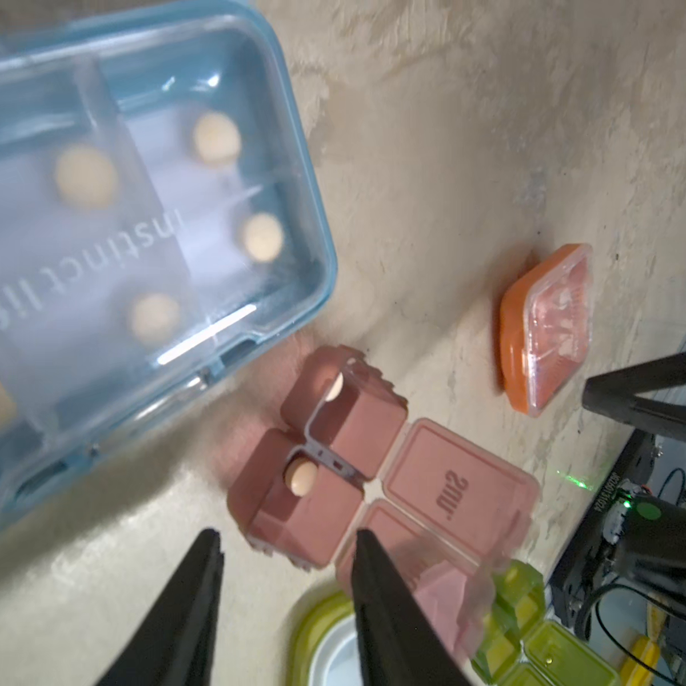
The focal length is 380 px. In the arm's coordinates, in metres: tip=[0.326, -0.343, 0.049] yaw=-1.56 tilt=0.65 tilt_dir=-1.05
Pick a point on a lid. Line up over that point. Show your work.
Lid: pixel (547, 301)
Going straight down, the gripper lands at: (256, 511)
Gap right in the image ≈ 0.160 m
Gap up in the image ≈ 0.048 m
Image right, in the arm's axes = (cos(yaw), sin(yaw)) = (cos(-1.56), sin(-1.56)) = (0.011, -1.000)
Image up, in the arm's axes = (-sin(yaw), cos(yaw)) = (1.000, 0.011)
Move = gap right × image right + gap up × image up = 0.160 × (0.011, -1.000) + 0.048 × (1.000, 0.011) = (0.050, -0.159) m
Target = tip + move = (0.326, -0.343) + (0.050, -0.159) = (0.376, -0.502) m
Length of the move = √(0.050² + (-0.159)²) = 0.167 m
Lined up already (within 0.02 m)? 0.167 ≥ 0.02, so no
